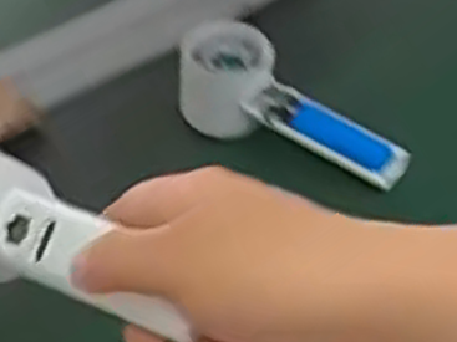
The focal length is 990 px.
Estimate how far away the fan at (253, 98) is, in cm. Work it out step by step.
Opposite edges: (190, 31), (385, 191)
Actual size ~ 16.5 cm
Size in pixels = sqrt((385 - 190)**2 + (191 - 31)**2) = 252 px
Depth = focal length * actual size / size in pixels = 990 * 16.5 / 252 = 64.8 cm
